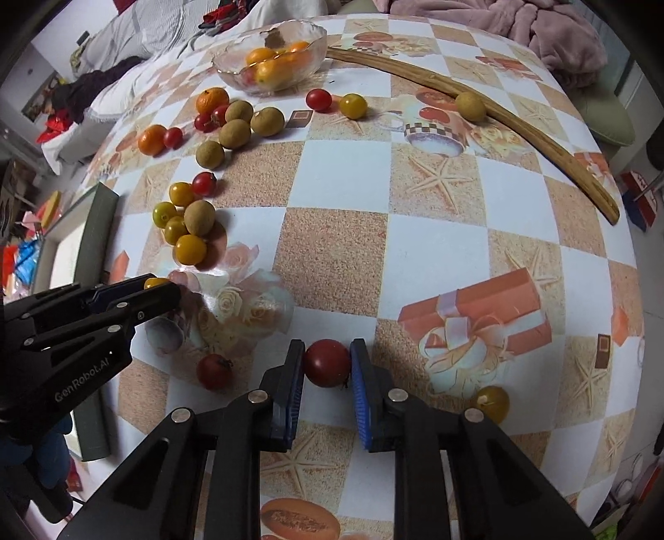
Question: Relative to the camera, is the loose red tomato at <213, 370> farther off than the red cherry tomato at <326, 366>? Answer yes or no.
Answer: yes

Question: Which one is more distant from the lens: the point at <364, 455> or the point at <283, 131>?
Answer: the point at <283, 131>

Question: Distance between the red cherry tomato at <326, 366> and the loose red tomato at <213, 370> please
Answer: 7 cm

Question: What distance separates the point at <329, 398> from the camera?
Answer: 13 cm

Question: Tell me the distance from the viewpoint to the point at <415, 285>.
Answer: 14 cm

